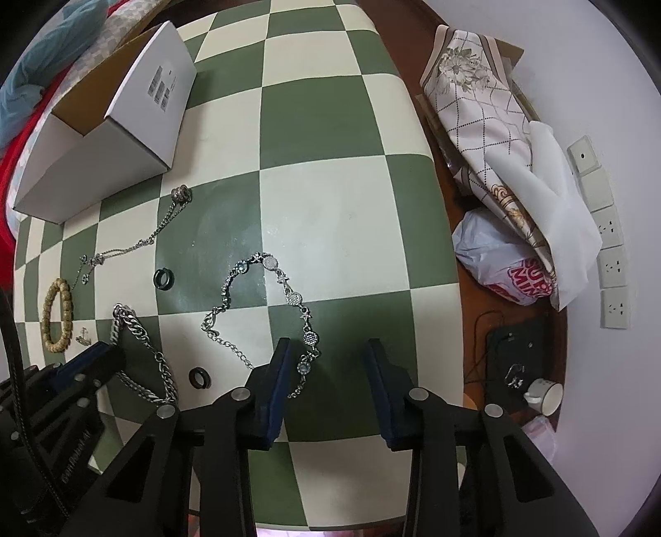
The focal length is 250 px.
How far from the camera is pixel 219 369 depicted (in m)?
0.130

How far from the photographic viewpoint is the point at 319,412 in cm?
12.6

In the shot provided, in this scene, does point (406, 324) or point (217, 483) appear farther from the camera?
point (406, 324)

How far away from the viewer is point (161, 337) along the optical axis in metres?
0.133

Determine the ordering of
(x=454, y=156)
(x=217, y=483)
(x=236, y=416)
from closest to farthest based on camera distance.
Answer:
(x=217, y=483) < (x=236, y=416) < (x=454, y=156)

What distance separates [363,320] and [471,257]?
1.592 ft

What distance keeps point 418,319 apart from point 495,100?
0.612 metres

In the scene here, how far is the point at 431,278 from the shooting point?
0.130 m

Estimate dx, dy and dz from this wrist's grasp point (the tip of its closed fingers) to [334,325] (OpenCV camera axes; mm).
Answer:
(2, -13, 1)

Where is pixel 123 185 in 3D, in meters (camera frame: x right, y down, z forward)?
(-0.157, -0.073, 0.137)

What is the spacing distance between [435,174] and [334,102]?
83mm

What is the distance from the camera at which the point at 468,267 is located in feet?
1.709

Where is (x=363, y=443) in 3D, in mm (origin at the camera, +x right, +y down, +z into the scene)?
(20, 93, 123)

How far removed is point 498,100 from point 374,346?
652mm

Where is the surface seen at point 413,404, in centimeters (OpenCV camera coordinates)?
(2.7, 3.9, 7.1)

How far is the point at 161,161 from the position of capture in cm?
13.0

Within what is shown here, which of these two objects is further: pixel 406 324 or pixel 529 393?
pixel 529 393

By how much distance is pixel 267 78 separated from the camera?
0.481ft

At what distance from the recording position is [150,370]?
131mm

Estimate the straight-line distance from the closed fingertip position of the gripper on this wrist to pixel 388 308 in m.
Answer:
0.037

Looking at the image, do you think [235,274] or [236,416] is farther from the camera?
[235,274]

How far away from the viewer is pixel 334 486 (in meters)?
0.121

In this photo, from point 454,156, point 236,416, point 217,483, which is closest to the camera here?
point 217,483

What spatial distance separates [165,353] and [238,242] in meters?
0.085

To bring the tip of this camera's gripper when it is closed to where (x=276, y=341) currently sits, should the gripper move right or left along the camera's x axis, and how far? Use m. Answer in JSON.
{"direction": "left", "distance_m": 0.029}

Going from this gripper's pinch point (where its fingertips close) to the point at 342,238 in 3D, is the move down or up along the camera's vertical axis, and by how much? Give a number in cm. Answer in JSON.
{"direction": "up", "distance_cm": 5.9}

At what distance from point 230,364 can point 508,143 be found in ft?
1.876
